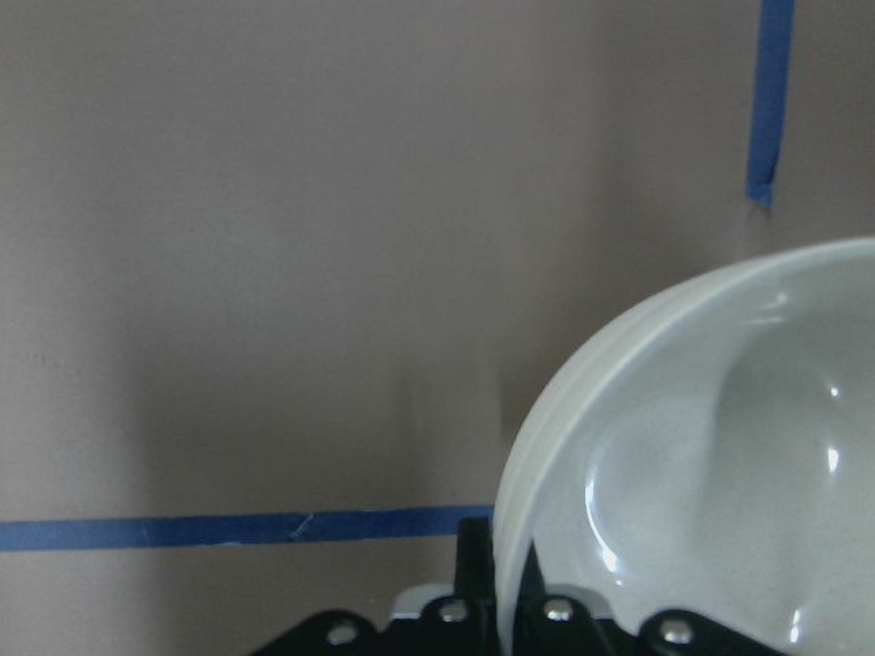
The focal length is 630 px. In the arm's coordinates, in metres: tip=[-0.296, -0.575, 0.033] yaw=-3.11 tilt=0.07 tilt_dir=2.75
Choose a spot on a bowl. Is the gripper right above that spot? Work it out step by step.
Bowl: at (711, 465)
Going straight down, the gripper lands at: (472, 493)
Gap right in the image: about 0.076 m
Gap up in the image: about 0.007 m
Image right, in the arm's axes = (cos(yaw), sin(yaw)) = (cos(-3.11), sin(-3.11)) = (-1.000, -0.032)
Image up, in the arm's axes = (-sin(yaw), cos(yaw)) = (0.032, -1.000)
Move = gap right * image right + gap up * image up = 0.076 * (-1.000, -0.032) + 0.007 * (0.032, -1.000) = (-0.076, -0.009) m
New position = tip + move = (-0.296, -0.575) + (-0.076, -0.009) = (-0.372, -0.584) m
Length of the move = sqrt((-0.076)^2 + (-0.009)^2) = 0.077 m
Lined up (within 0.02 m)? 0.077 >= 0.02, so no
